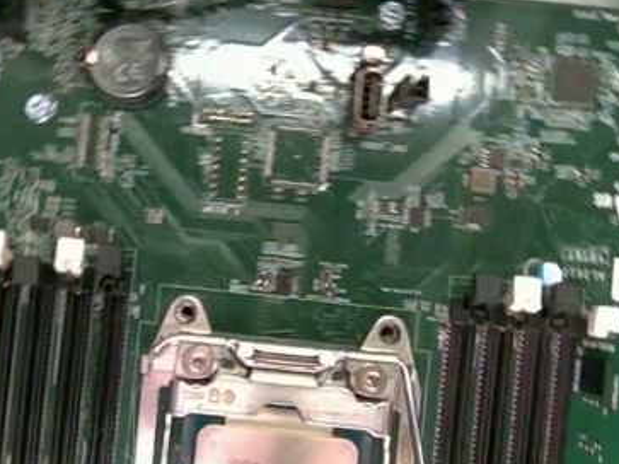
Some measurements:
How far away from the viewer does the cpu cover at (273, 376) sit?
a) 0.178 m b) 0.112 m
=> a
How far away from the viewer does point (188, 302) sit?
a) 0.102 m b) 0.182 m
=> b
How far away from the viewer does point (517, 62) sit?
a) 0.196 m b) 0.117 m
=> a
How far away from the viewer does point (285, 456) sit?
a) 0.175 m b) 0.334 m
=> a
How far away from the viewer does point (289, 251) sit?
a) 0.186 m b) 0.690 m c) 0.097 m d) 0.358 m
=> a
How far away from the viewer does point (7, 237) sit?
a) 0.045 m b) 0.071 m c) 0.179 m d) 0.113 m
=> c
